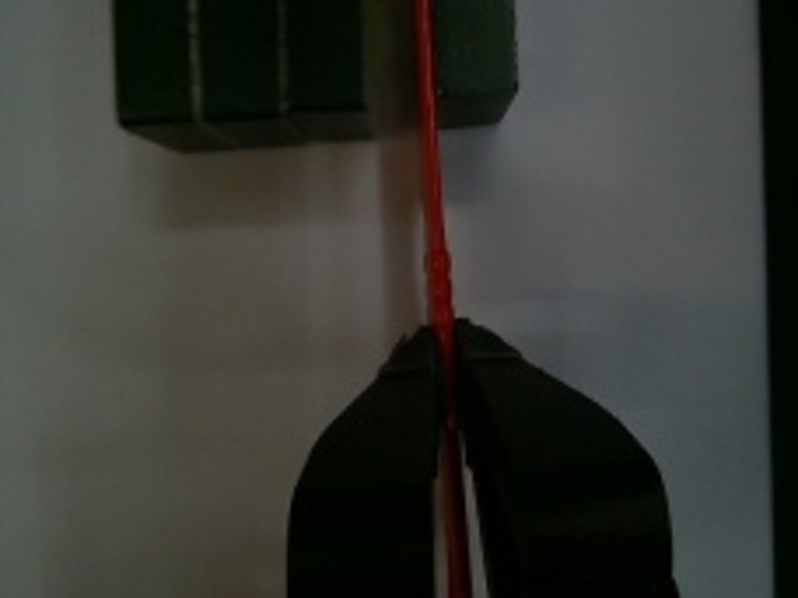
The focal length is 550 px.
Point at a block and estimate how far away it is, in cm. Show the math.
Position in the image: (236, 33)
Edge pixels: (201, 26), (274, 26)
Apparent size = 274 - 201 = 73 px
Actual size ≈ 1.5 cm
Distance from the camera = focal length × actual size / apparent size = 550 × 1.5 / 73 = 11.3 cm
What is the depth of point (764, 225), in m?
0.15
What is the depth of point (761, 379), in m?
0.15
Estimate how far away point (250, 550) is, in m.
0.15
